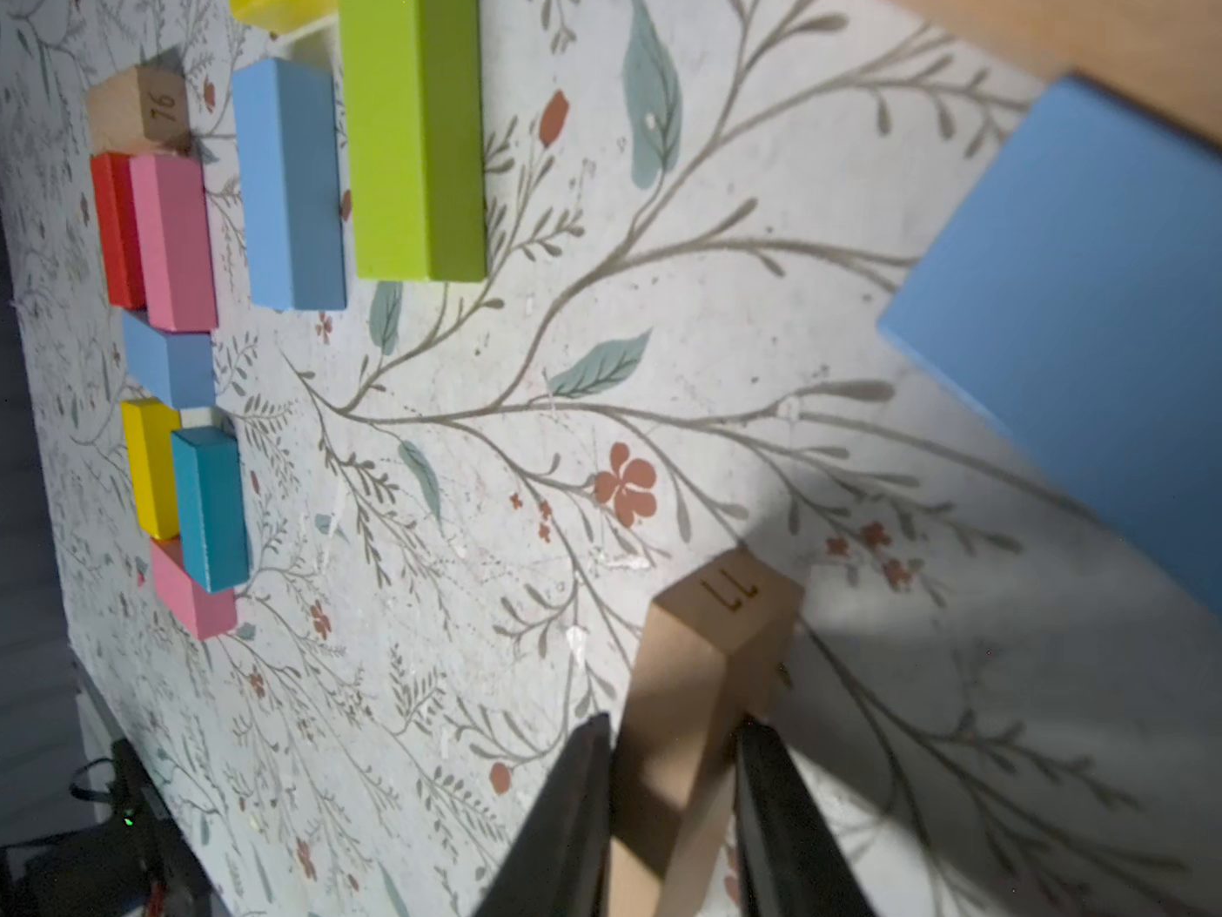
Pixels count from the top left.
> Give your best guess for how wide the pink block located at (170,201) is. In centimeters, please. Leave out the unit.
2.7
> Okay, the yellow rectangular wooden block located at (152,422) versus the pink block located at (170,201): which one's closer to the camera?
pink block
